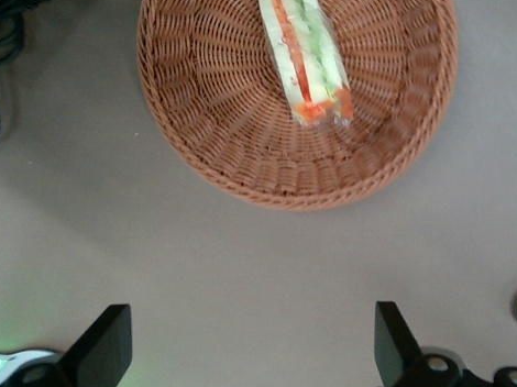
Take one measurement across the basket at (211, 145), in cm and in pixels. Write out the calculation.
Actual span ≈ 29.0 cm
Edge pixels: (138, 46), (458, 46)
Span in pixels = 458 − 138 = 320 px
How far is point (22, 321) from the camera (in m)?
0.548
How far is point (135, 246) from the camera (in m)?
0.511
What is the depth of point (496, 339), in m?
0.512
